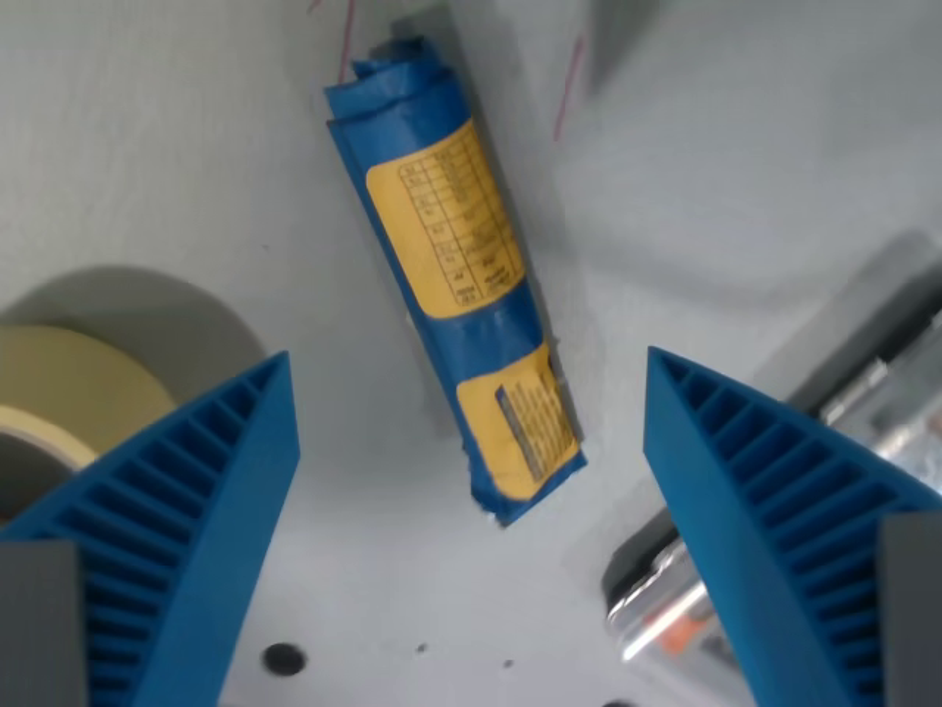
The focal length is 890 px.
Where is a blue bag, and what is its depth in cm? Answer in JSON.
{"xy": [452, 280], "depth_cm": 25.5}
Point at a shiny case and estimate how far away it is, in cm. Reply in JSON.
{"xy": [898, 408], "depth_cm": 29.0}
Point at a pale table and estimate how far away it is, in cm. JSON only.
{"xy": [175, 164], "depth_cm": 26.8}
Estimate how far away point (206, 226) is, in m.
0.276
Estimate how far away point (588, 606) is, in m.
0.347
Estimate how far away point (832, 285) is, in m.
0.289
